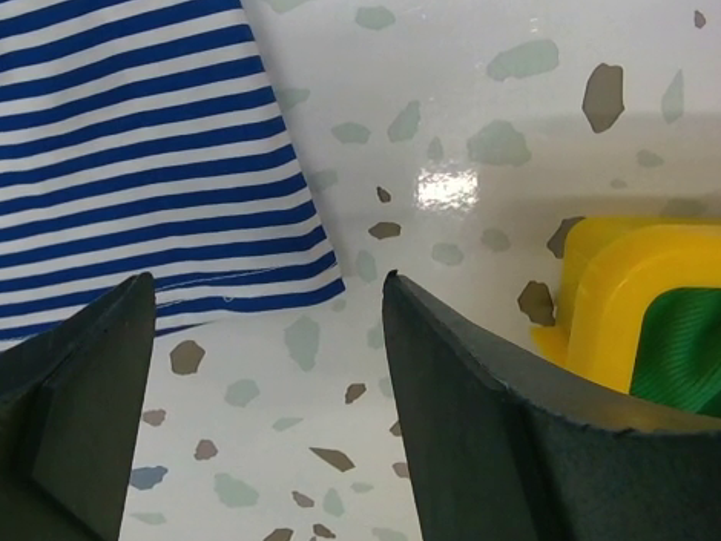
### To come in line with the gripper, should the green cloth at (x=695, y=345) be moved right or left in this photo?
left

### quick one: does the green cloth at (x=695, y=345) move right or left to get to the striped cloth at (x=23, y=109)?
left

### gripper goes 4 inches forward, fingertips past the striped cloth at (x=23, y=109)?
yes

### is the striped cloth at (x=23, y=109) down or up from the green cloth at (x=695, y=345) in the photo? one word answer
up

